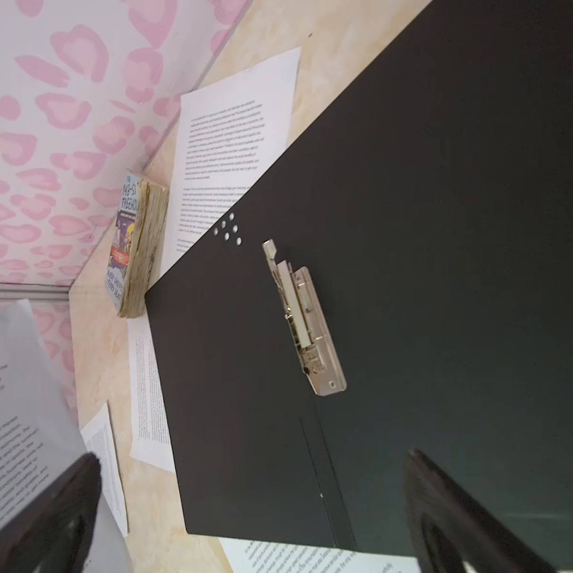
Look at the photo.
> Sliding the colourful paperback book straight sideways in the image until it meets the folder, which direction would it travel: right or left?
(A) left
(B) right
(B) right
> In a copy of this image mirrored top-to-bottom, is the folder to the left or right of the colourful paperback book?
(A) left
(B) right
(B) right
